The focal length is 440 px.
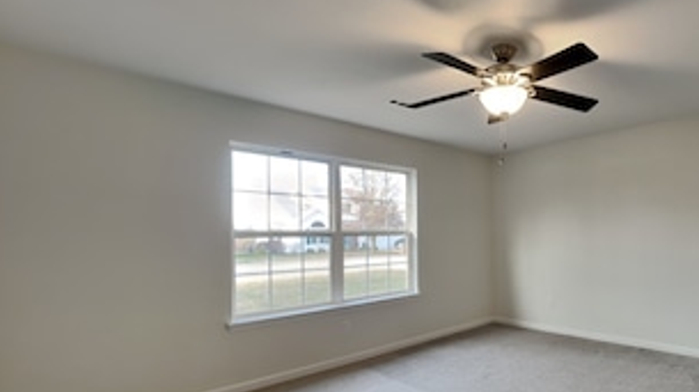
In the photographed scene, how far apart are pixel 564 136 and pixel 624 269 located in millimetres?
1595

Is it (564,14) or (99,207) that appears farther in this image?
(99,207)

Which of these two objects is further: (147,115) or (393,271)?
(393,271)

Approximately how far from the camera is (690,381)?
2.69m

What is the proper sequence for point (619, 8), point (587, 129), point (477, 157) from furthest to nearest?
point (477, 157) → point (587, 129) → point (619, 8)

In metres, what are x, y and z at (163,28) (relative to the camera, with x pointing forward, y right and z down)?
(2.87, -0.83, -0.85)

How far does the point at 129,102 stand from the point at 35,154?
1.97ft

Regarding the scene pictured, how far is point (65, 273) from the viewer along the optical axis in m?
3.39

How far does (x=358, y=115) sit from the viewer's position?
4227 millimetres

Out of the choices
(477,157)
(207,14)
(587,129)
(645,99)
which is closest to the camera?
(207,14)

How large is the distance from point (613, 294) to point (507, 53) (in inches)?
122

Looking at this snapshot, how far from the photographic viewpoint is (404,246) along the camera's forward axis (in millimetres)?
4903

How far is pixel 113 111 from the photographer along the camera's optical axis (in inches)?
141

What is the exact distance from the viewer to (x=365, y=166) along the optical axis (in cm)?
464

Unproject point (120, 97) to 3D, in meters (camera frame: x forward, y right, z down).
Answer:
(3.61, -1.30, -0.60)

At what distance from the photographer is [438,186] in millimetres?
5064

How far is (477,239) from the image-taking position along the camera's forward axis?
210 inches

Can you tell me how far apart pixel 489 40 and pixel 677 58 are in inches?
48.6

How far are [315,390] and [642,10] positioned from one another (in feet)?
11.2

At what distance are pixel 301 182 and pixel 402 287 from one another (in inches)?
61.3

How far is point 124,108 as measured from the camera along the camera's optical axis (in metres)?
3.61

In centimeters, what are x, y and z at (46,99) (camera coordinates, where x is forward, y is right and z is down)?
(341, -159, -52)
